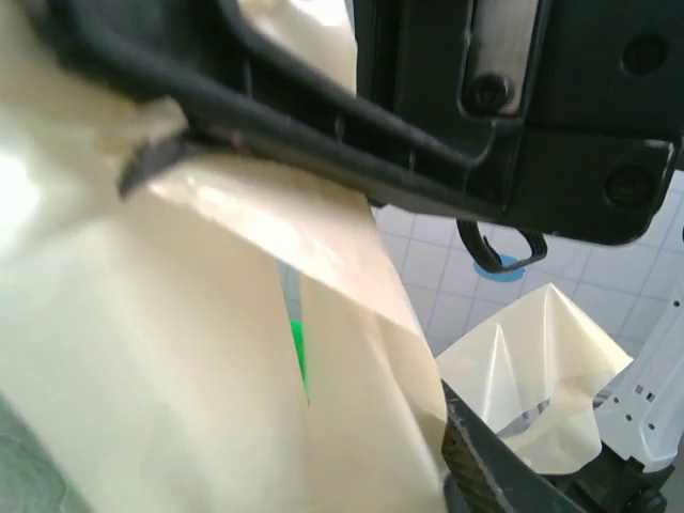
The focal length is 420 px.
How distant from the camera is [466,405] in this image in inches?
3.08

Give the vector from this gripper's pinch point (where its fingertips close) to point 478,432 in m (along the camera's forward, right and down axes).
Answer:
(-0.027, 0.021, -0.004)

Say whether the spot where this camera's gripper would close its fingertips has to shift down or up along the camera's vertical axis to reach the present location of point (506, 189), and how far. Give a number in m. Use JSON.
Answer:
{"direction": "up", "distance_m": 0.046}

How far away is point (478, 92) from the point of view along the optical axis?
73mm

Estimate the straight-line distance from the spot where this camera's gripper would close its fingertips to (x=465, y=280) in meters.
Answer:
0.670

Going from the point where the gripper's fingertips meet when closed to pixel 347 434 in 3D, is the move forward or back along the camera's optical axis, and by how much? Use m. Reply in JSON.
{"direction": "back", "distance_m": 0.018}

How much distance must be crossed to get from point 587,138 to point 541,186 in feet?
0.037

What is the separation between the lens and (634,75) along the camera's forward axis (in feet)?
0.231

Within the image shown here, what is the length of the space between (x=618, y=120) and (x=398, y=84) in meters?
0.039

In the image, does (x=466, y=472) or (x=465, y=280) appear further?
(x=465, y=280)

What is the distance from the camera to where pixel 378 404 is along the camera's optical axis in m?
0.072

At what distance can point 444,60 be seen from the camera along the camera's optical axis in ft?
0.234

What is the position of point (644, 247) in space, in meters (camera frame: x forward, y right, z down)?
(0.652, 0.479, -0.018)

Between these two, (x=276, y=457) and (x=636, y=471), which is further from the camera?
(x=636, y=471)

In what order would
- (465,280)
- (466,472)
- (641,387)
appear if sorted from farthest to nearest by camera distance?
(465,280) → (641,387) → (466,472)

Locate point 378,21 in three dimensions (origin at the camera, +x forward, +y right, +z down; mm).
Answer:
(74, 7, -42)

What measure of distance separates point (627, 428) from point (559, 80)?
43.6 centimetres

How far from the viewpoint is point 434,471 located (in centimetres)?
7.4

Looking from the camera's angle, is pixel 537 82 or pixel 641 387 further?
pixel 641 387

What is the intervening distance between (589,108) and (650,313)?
2.542ft

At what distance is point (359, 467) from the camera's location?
0.077 metres

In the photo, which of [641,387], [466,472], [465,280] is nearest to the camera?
[466,472]

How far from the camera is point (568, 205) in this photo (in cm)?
8.0

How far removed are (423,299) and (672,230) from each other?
0.398m

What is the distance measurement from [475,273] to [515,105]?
68.1 cm

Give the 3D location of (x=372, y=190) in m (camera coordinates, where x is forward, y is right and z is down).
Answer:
(0.063, 0.005, -0.010)

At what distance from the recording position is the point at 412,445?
0.240ft
